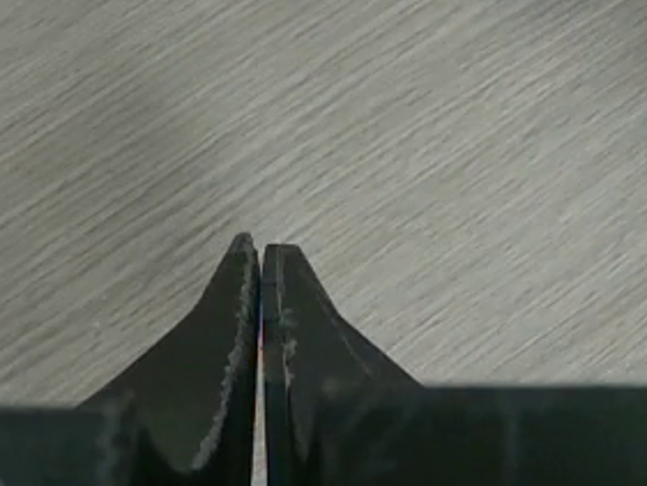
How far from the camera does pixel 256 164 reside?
0.909ft

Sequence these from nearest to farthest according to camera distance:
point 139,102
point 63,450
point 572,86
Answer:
point 63,450 → point 139,102 → point 572,86

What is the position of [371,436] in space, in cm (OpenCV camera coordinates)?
(0.2, 0.7, 3.6)

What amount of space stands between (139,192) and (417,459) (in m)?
0.246

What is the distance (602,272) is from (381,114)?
89 millimetres

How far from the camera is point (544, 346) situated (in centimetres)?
29.6

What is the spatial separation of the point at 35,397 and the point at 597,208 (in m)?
0.185

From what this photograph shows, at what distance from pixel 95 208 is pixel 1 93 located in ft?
0.146

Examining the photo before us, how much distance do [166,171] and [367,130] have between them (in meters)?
0.063

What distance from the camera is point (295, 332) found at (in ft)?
0.334

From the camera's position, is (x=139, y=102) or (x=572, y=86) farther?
(x=572, y=86)

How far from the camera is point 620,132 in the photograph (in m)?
0.296

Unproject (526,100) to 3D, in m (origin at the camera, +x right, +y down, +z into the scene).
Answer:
(0.065, -0.046, 0.290)

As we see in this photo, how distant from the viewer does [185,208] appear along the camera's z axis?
275mm

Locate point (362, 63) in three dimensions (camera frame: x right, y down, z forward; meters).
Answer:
(0.012, -0.056, 0.280)

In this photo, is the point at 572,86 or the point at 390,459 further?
the point at 572,86

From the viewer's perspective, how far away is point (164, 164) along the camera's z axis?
273 mm

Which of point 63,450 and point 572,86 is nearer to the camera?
point 63,450

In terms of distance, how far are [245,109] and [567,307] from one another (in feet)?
0.397

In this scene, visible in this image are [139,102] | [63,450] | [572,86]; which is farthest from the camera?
[572,86]

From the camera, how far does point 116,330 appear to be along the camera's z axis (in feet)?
0.898

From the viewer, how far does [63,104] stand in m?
0.266

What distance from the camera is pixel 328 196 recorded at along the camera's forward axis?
28.1cm
